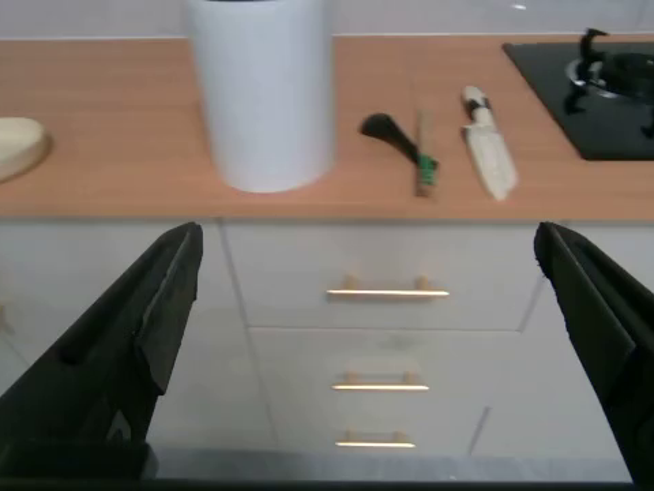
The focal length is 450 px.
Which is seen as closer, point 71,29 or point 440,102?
point 440,102

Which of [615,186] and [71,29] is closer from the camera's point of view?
[615,186]

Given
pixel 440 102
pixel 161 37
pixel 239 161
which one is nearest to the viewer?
pixel 239 161

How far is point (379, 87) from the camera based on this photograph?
65.6cm

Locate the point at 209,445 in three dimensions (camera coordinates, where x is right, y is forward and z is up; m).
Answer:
(-0.227, 0.880, -0.389)

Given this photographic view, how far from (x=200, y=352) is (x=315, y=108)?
40.2cm

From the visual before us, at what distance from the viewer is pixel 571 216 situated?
444 mm

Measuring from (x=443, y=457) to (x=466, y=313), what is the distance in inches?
19.41

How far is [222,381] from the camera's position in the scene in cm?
70.7

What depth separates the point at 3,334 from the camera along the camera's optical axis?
673 millimetres

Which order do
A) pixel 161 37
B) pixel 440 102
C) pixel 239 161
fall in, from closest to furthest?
pixel 239 161, pixel 440 102, pixel 161 37

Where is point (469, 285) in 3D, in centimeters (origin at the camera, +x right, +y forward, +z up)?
(17.3, 53.7, -4.9)

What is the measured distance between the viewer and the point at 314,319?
1.941 ft

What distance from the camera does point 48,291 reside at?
592 mm

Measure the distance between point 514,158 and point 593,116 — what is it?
6.39 inches

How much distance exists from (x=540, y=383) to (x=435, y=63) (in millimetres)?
530

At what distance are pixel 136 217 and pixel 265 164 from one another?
6.18 inches

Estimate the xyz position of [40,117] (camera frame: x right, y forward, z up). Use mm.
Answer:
(-395, 630, 176)

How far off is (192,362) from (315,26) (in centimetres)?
50.0

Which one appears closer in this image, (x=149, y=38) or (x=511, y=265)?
(x=511, y=265)

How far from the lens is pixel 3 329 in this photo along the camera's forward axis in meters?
0.66

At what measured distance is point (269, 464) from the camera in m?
0.94

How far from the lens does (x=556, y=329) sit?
589 mm
